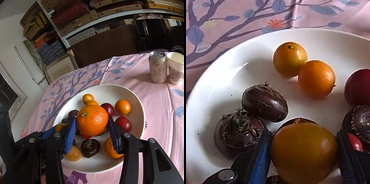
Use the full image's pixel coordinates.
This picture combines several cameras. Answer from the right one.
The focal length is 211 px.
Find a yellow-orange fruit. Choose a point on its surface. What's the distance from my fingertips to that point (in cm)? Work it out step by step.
Where the fingertips would meet: at (302, 138), depth ≈ 13.1 cm
Yellow-orange fruit: at (304, 157), depth ≈ 9.8 cm
Forward = object depth − fingertip depth = 9.8 − 13.1 = -3.3 cm
Right of the fingertips ≈ 0.1 cm
Down from the fingertips ≈ 0.1 cm
Total distance = √(forward² + right² + down²) = √((-3.3)² + 0.1² + 0.1²) = 3.3 cm
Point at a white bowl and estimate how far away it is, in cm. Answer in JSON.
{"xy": [224, 78], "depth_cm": 19.8}
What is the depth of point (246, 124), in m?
0.15
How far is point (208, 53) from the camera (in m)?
0.25
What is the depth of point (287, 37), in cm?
24.7
